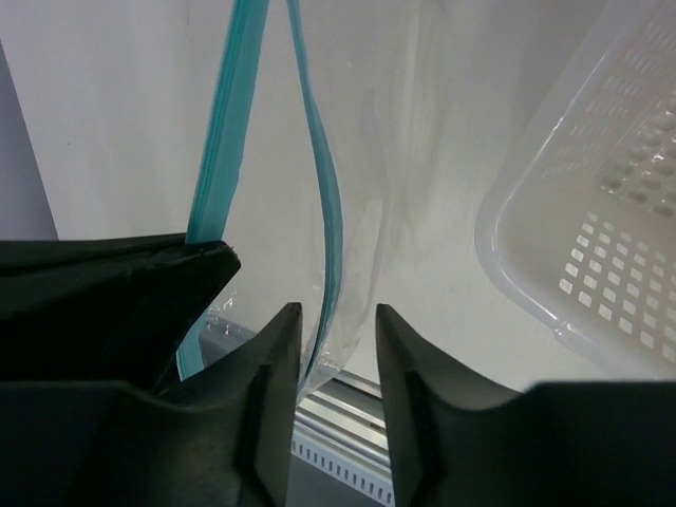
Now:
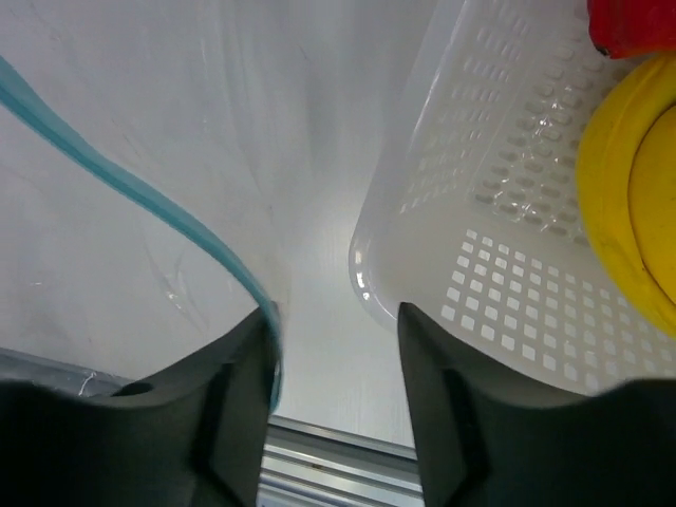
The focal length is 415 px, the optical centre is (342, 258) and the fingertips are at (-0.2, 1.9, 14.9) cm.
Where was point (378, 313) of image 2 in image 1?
[499, 278]
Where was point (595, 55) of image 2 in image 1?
out of view
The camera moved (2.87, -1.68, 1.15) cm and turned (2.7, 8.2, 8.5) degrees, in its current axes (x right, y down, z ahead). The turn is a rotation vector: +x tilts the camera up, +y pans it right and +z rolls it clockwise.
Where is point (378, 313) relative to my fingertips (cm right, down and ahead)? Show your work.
In image 1: (499, 278)
Lens distortion: small
Corrected for the turn = (499, 278) rotated by (-2.7, -8.2, -8.5) degrees = (437, 278)
Disparity in x = 437 − 378 = 59 px
Pixels from centre = 437 − 342 = 95 px
Depth = (focal length × move right − pixels from centre × move ahead) / disparity = (415 × 2.87 − 95 × 1.15) / 59 = (1191.05 − 109.25) / 59 = 1081.8 / 59 = 18.3 cm
Right of the camera = (x − centre x) × depth / focal length = (378 − 342) × 18.3 / 415 = 1.6 cm
Down from the camera = (y − centre y) × depth / focal length = (313 − 258) × 18.3 / 415 = 2.4 cm
From the fingertips = (right, down, depth) − fingertips = (1.6, 2.4, 18.3) − (-0.2, 1.9, 14.9) = (1.8, 0.5, 3.4) cm
Would closing now pinch that exact spot? no
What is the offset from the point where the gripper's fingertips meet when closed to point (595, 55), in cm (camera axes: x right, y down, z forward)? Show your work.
In image 1: out of view, so can't triangulate
Depth ≈ 20.6 cm
Right of the camera ≈ 12.7 cm
Down from the camera ≈ -10.2 cm
From the fingertips = (right, down, depth) − fingertips = (12.7, -10.2, 20.6) − (-0.2, 1.9, 14.9) = (12.9, -12.1, 5.7) cm
Would closing now pinch that exact spot? no
